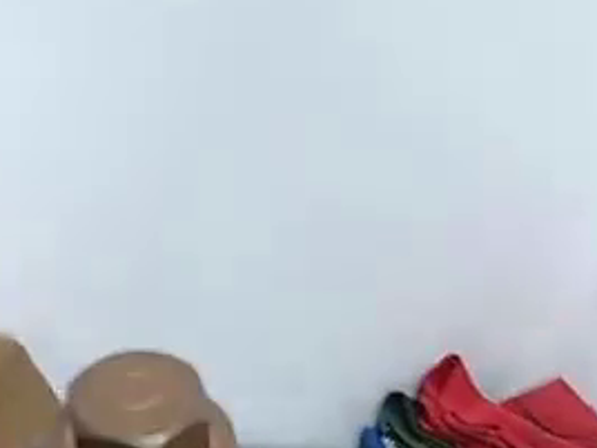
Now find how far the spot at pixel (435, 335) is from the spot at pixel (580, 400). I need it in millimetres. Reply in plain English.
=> The spot at pixel (580, 400) and the spot at pixel (435, 335) sit about 135 mm from each other.
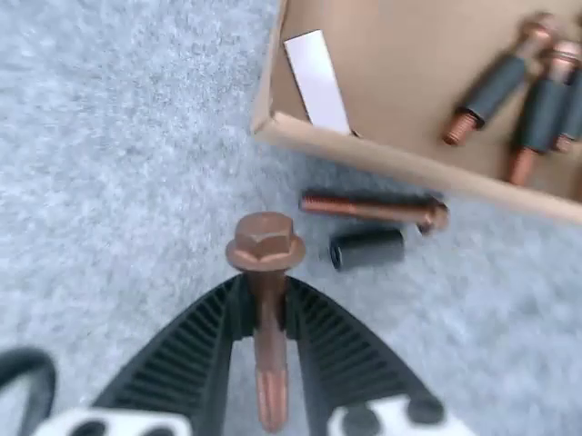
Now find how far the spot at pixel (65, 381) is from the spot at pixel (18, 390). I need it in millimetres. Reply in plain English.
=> The spot at pixel (18, 390) and the spot at pixel (65, 381) sit about 22 mm from each other.
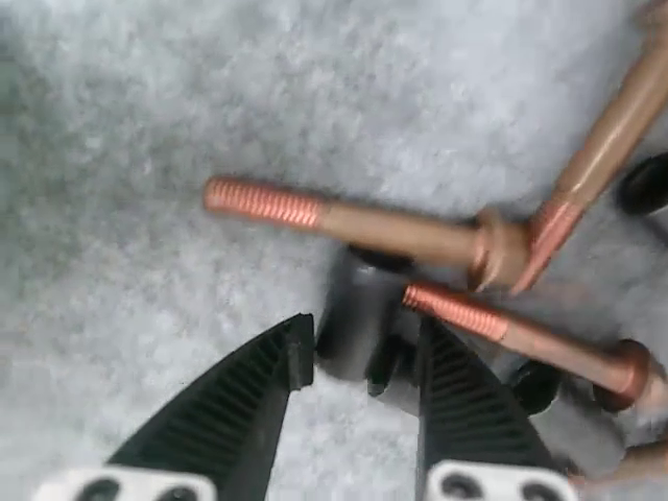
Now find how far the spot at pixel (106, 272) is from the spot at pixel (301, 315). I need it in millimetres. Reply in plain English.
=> The spot at pixel (301, 315) and the spot at pixel (106, 272) sit about 52 mm from each other.
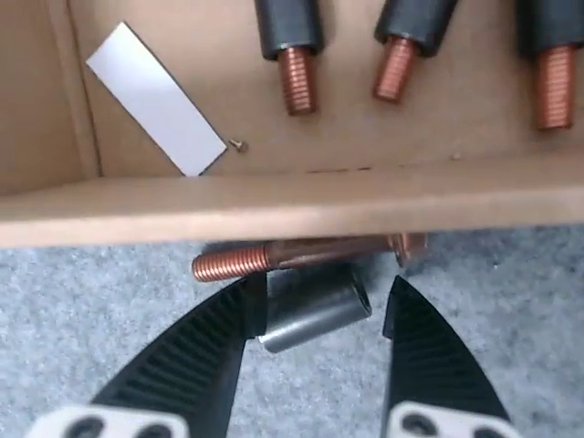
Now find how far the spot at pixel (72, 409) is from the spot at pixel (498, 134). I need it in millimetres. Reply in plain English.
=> The spot at pixel (498, 134) and the spot at pixel (72, 409) sit about 123 mm from each other.
